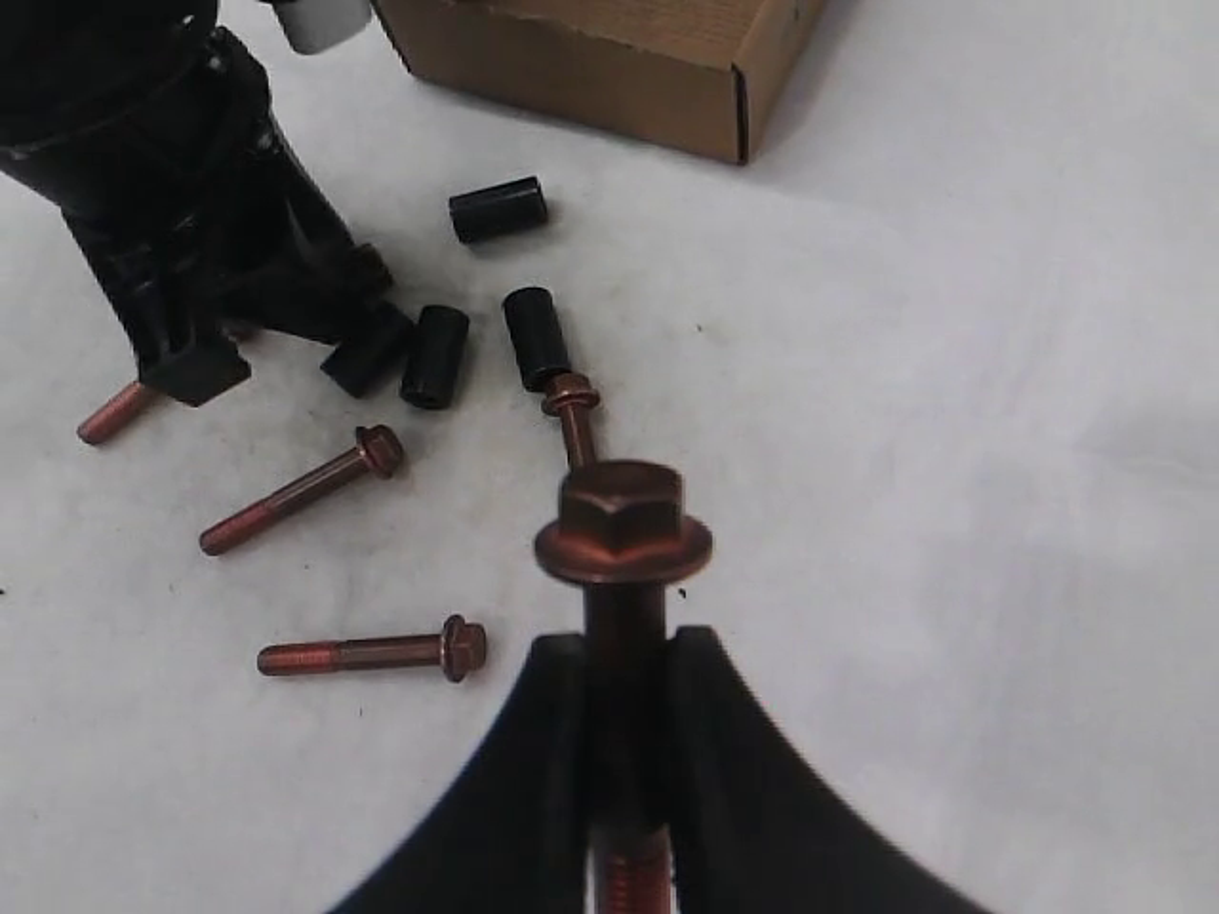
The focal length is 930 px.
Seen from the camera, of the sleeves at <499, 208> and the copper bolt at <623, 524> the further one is the sleeves.
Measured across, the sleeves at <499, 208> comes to 0.016 m.
